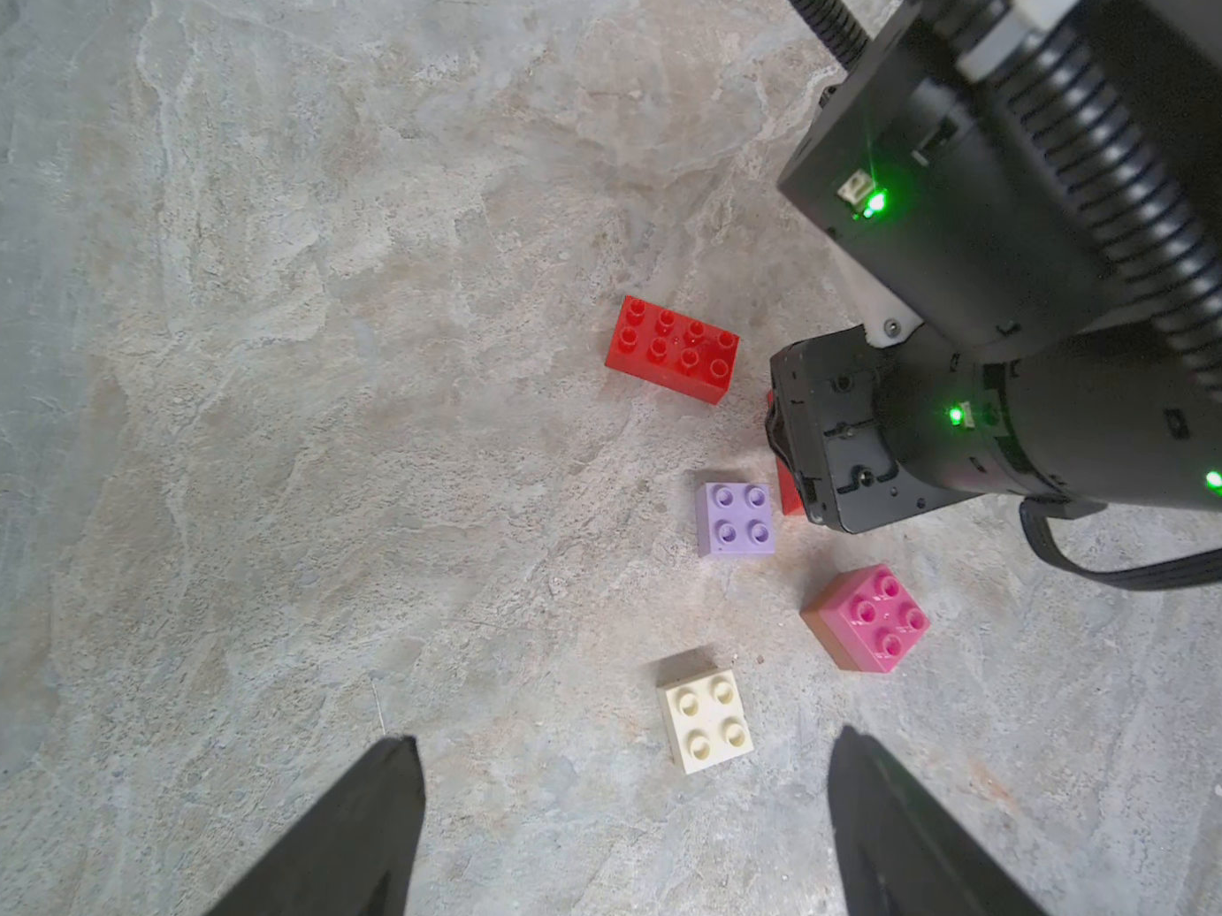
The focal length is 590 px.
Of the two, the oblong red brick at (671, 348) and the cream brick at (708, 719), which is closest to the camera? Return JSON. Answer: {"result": "cream brick"}
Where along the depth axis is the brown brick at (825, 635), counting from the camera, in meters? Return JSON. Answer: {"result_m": 0.271}
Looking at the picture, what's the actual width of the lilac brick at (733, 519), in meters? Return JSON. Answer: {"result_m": 0.035}
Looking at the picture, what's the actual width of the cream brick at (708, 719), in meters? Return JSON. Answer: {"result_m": 0.034}
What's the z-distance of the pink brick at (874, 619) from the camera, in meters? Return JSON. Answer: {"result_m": 0.248}
